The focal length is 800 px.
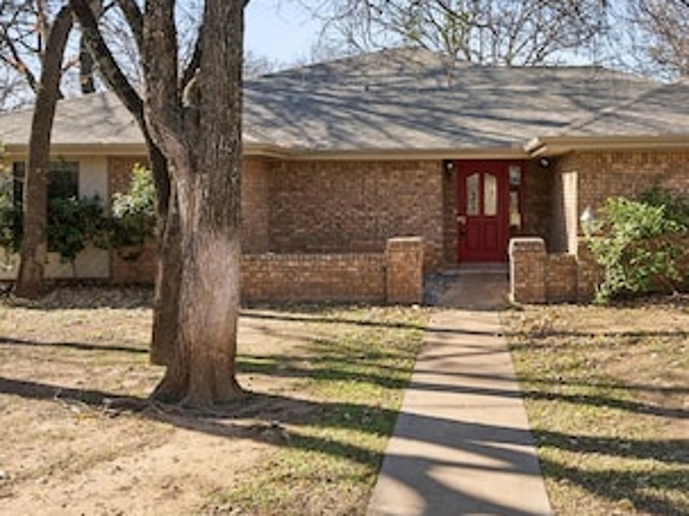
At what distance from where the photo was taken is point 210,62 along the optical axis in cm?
701

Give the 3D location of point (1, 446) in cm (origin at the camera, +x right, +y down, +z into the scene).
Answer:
(-248, 139, 650)

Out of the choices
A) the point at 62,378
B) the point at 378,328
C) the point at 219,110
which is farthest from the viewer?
the point at 378,328

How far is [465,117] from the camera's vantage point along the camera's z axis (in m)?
16.8

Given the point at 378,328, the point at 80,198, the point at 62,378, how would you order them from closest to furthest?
the point at 62,378, the point at 378,328, the point at 80,198

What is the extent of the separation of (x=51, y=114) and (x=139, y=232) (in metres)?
2.45

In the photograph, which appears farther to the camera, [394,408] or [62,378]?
[62,378]

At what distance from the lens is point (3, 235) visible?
49.2 feet

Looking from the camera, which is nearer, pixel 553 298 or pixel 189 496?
pixel 189 496

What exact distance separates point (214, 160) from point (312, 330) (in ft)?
14.1

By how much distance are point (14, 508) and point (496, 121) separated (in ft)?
42.6

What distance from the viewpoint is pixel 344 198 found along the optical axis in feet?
53.5

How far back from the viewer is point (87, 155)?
15498 mm

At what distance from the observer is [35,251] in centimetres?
1429

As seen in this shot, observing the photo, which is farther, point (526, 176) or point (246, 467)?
point (526, 176)

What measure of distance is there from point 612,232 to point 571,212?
61.1 inches

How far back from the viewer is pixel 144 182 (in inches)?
581

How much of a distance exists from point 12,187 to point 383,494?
41.6 ft

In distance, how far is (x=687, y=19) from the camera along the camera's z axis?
24.9 feet

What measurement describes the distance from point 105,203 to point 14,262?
1831 mm

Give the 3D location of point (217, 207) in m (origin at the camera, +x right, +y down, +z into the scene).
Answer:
(-1.03, -0.43, 7.05)

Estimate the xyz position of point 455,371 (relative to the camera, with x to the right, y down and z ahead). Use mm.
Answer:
(1177, 1187, 8305)

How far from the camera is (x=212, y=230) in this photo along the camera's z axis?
278 inches
